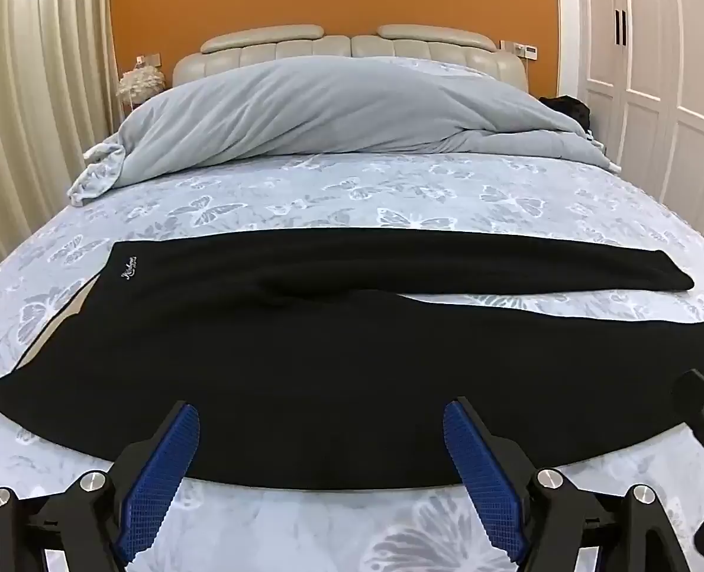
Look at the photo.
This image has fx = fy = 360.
Q: Estimate how far from the lens the surface at <258, 294> is. Answer in a sentence.
A: Its depth is about 13.9 inches.
Q: Would you say the surface at <268, 324> or the surface at <300, 536> is farther from the camera? Answer in a sentence.
A: The surface at <268, 324> is farther.
Q: Could you estimate how far the bed at <380, 196> is from the camera? Tell me briefly.
A: Around 25.6 inches.
Q: Looking at this photo, what's the depth of the surface at <412, 514>? Tell me briefly.
A: 8.0 inches.
Q: Compute the depth of the surface at <569, 368> in camera coordinates. Answer in a sentence.
A: It's 11.4 inches away.
Q: Would the surface at <348, 370> be more than 20 inches from the camera in this shot?
A: no
Q: What is the depth value of the surface at <307, 340>? Answer in a sentence.
A: The camera is 12.7 inches from the surface at <307, 340>.
